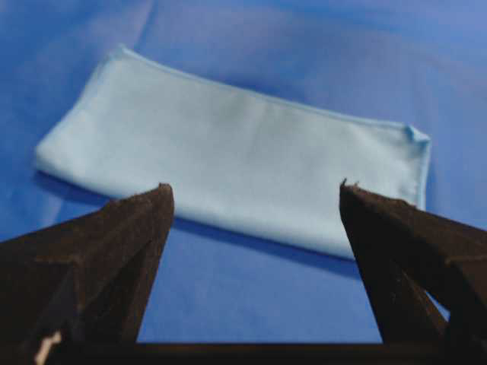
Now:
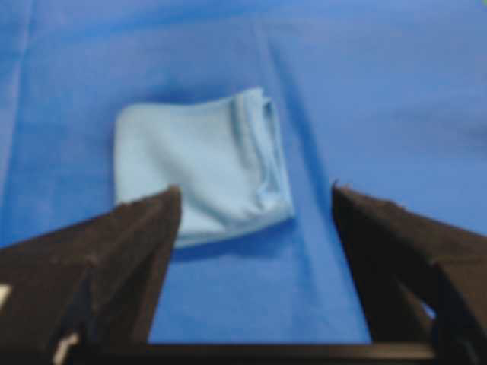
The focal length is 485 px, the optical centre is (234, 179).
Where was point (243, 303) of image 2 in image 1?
[316, 338]
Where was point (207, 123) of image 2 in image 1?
[327, 138]
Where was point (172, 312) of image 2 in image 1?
[239, 320]
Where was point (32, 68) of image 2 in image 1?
[160, 20]
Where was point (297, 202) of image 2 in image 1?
hidden
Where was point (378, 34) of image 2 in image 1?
out of view
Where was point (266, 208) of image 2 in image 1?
hidden
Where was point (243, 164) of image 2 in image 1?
hidden
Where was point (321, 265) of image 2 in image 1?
hidden
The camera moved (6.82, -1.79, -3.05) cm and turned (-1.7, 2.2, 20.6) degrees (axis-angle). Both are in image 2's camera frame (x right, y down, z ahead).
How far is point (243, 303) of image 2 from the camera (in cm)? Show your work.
In image 1: (316, 338)
Lens distortion: small
Corrected for the turn = (316, 338) rotated by (1.7, -2.2, -20.6) degrees = (344, 286)
Parallax in x = 344 − 243 = 101 px
Pixels from centre = 344 − 234 = 110 px
Depth = (focal length × move right − pixels from centre × move ahead) ÷ parallax = (485 × 6.82 − 110 × (-3.05)) ÷ 101 = (3307.7 − (-335.5)) ÷ 101 = 3643.2 ÷ 101 = 36.1 cm
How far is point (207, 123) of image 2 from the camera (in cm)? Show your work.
In image 1: (327, 138)
Lens distortion: small
Corrected for the turn = (327, 138) rotated by (1.7, -2.2, -20.6) degrees = (286, 97)
Parallax in x = 286 − 207 = 79 px
Pixels from centre = 286 − 234 = 52 px
Depth = (focal length × move right − pixels from centre × move ahead) ÷ parallax = (485 × 6.82 − 52 × (-3.05)) ÷ 79 = (3307.7 − (-158.6)) ÷ 79 = 3466.3 ÷ 79 = 43.9 cm
